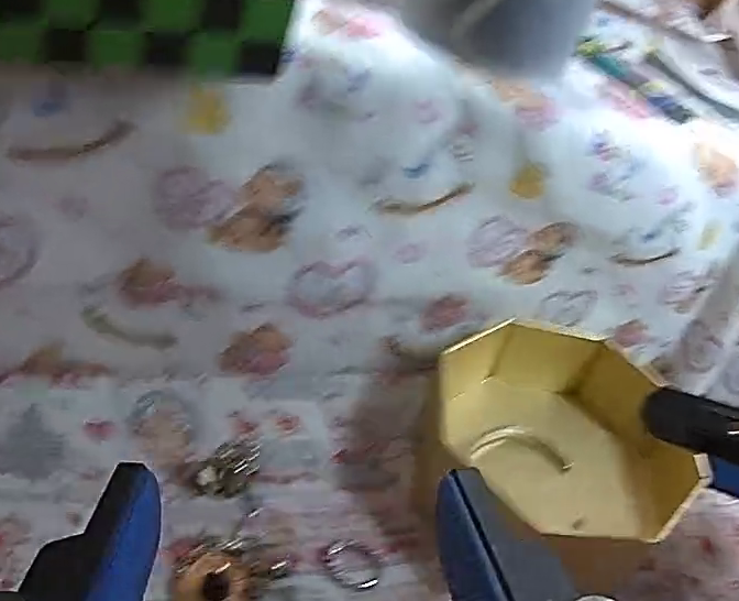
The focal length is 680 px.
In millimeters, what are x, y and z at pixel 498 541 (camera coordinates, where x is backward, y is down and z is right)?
(-92, 34, 19)

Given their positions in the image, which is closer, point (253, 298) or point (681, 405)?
point (681, 405)

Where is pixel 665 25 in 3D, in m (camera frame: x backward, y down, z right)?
(-0.374, -0.171, 0.192)

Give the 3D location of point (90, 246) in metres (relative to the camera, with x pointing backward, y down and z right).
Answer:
(-0.221, -0.019, -0.097)

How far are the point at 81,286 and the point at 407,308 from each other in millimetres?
138

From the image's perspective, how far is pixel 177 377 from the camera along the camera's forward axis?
0.271 meters

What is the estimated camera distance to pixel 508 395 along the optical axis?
1.043 feet

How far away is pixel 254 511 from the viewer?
236 mm

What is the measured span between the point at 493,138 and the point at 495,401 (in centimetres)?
12.7

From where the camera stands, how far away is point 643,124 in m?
0.275

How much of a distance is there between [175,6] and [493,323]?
0.217 meters

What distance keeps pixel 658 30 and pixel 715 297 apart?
0.548 feet

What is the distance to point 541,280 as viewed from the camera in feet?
1.030

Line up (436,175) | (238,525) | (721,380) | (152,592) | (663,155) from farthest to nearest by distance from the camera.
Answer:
(721,380), (663,155), (436,175), (238,525), (152,592)

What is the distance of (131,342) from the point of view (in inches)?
10.14

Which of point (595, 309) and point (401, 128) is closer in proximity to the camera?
point (401, 128)

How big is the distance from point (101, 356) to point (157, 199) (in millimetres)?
79

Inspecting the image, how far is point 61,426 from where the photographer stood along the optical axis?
23.3cm

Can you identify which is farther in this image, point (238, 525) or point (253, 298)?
point (253, 298)

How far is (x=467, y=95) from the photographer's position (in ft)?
0.759

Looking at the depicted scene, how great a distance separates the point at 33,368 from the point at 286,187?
0.415ft

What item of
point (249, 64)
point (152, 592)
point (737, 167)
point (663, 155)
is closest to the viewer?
point (249, 64)

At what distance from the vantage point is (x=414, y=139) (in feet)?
0.776
